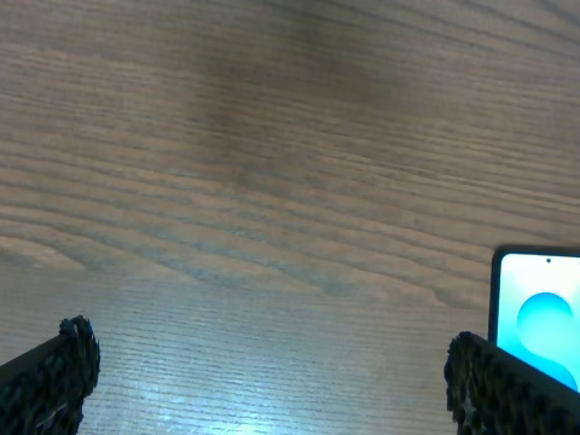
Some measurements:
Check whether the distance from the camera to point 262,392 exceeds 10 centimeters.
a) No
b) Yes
b
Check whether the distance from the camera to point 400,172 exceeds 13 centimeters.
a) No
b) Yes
b
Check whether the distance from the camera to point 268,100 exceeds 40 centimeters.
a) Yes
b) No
b
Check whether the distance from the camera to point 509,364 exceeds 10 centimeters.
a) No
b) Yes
a
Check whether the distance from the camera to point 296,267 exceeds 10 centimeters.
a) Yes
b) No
a
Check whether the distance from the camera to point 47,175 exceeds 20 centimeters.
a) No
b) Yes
b
